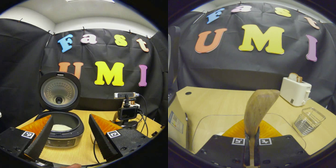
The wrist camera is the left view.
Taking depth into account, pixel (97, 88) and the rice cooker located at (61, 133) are 649 millimeters apart.
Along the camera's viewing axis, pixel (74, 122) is 311 millimeters out.
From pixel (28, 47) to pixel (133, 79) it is 1323 millimeters.
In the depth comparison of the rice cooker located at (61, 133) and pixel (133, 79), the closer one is the rice cooker located at (61, 133).
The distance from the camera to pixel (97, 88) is 787 millimeters.
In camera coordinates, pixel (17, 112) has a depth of 561 millimeters.
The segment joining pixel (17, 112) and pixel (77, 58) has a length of 1068 millimeters.
